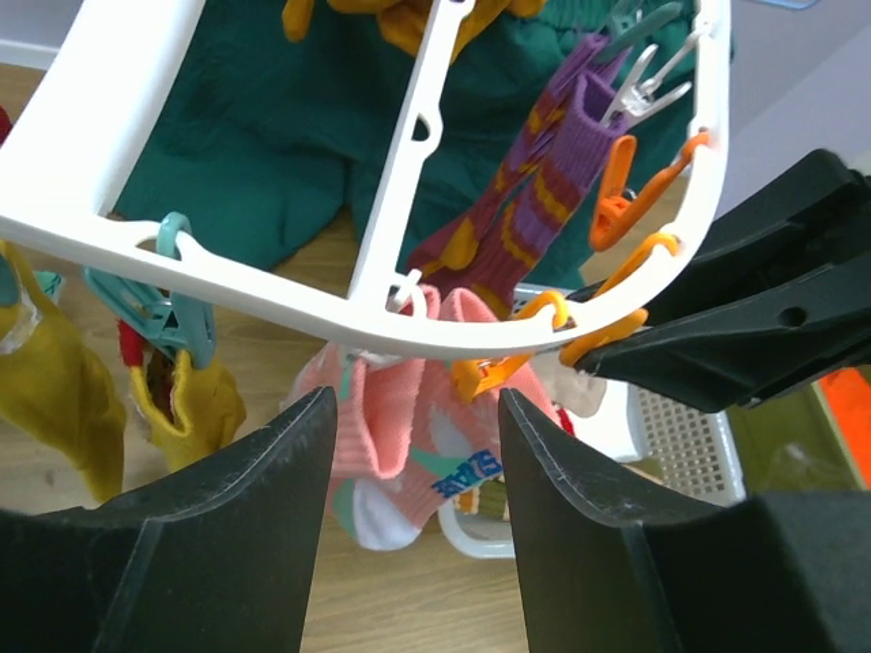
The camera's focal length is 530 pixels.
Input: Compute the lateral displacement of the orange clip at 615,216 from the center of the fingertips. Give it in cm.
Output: Maybe 8.8 cm right.
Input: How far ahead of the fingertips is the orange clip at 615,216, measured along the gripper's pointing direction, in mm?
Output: Estimated 118 mm.
